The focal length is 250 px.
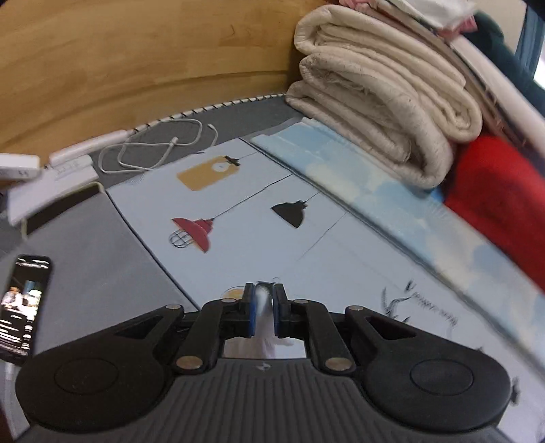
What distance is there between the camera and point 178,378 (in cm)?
5.3

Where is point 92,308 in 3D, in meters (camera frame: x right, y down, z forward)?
(-0.223, 0.105, 0.256)

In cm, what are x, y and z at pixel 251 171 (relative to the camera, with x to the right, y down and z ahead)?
(-3.0, -11.0, 49.6)

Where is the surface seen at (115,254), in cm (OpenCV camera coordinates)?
(-21.6, 3.9, 31.6)

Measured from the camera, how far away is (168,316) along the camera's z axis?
0.083 m

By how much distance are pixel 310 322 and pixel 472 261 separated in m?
0.603

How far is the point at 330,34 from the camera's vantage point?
23.56 inches

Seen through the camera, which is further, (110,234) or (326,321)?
(110,234)

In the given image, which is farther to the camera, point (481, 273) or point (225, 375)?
point (481, 273)

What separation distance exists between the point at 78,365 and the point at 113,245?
1.077 feet

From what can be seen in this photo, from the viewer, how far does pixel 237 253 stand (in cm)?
36.1

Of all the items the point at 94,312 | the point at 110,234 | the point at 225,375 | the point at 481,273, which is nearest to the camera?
the point at 225,375

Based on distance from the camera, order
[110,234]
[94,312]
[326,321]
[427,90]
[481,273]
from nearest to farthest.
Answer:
[326,321]
[94,312]
[110,234]
[481,273]
[427,90]

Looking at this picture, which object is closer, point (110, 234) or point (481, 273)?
point (110, 234)

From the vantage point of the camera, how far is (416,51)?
46.7 centimetres

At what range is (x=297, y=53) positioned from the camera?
0.717 meters

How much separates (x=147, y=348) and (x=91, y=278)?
11.94 inches

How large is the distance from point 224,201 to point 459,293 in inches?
19.42

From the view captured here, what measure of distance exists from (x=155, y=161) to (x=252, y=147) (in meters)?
0.218

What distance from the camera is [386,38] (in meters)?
0.496

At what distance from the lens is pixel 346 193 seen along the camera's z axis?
50.0 cm

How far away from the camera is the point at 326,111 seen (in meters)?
0.702

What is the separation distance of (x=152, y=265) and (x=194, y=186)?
17.1 centimetres
